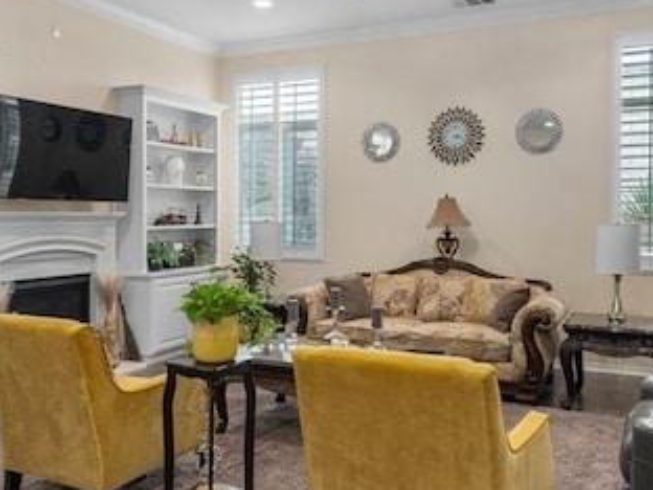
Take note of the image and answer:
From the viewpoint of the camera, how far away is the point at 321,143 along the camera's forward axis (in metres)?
7.17

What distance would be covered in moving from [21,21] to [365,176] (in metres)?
3.38

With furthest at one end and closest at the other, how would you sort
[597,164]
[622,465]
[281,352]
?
1. [597,164]
2. [281,352]
3. [622,465]

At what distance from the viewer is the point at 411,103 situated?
6709 millimetres

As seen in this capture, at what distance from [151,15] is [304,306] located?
10.5ft

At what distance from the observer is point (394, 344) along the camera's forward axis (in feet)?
17.6

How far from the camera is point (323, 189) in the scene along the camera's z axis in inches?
282

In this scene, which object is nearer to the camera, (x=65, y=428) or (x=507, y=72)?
(x=65, y=428)

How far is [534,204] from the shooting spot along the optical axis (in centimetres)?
619

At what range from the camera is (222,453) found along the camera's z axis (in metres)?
4.00

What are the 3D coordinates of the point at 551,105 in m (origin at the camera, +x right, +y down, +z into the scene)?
(2.01, -1.25, 6.11)

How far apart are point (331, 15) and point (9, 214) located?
337cm

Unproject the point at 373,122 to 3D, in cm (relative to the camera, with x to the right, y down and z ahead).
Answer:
(47, -124, 689)

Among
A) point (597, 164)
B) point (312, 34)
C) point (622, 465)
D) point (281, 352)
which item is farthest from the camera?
point (312, 34)

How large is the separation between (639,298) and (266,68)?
172 inches

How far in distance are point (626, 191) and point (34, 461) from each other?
4934 mm

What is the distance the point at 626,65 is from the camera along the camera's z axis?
5853 mm

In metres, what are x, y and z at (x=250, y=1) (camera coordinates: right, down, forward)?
(-0.67, -2.16, 6.02)

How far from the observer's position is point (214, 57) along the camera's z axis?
766 cm

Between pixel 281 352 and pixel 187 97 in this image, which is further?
pixel 187 97

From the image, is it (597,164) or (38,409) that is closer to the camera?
(38,409)

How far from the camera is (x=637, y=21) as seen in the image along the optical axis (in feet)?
19.0

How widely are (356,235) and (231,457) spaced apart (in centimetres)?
345
